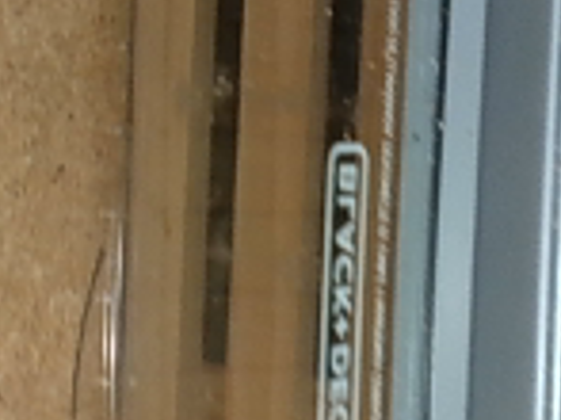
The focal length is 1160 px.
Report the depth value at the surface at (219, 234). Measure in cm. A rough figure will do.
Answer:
around 23 centimeters
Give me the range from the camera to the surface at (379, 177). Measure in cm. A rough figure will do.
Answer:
around 18 centimeters
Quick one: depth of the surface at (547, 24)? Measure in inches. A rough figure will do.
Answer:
around 8 inches
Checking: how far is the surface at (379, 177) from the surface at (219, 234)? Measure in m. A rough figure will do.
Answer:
around 0.05 meters
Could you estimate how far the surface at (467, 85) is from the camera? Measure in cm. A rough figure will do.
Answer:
around 20 centimeters
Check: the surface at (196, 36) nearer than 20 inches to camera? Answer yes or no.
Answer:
yes
